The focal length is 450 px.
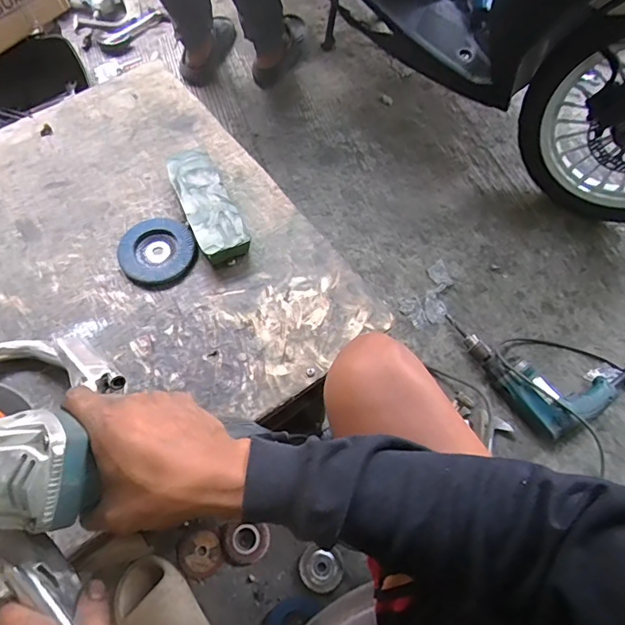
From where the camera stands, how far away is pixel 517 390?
92.4cm

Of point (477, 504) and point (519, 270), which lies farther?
point (519, 270)

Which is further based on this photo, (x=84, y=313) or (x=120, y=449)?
(x=84, y=313)

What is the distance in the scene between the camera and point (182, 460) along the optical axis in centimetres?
30.8

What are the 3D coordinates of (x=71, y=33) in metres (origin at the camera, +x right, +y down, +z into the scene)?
(-0.804, -0.931, 1.499)

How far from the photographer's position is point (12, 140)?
69.6cm

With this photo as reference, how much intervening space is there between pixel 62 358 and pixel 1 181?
0.35m

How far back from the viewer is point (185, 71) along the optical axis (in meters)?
1.43

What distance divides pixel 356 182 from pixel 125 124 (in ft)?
2.26

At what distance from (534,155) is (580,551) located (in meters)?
1.13

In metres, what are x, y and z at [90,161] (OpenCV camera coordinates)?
(-0.331, -0.225, 0.669)

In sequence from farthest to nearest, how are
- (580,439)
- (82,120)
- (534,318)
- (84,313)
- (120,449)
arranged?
(534,318) > (580,439) > (82,120) > (84,313) > (120,449)

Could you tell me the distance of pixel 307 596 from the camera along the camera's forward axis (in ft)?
2.64

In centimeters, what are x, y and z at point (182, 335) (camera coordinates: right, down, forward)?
(-15.9, 2.9, 55.1)

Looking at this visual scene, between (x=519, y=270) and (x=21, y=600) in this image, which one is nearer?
(x=21, y=600)

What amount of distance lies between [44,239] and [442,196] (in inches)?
38.79

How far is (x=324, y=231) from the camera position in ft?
3.83

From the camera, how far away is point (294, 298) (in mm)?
575

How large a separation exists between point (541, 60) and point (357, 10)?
2.719 feet

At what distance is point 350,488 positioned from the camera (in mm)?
306

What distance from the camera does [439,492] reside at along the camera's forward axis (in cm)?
30.6

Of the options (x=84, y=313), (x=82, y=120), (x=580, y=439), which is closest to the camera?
(x=84, y=313)

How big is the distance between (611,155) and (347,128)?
70.0cm
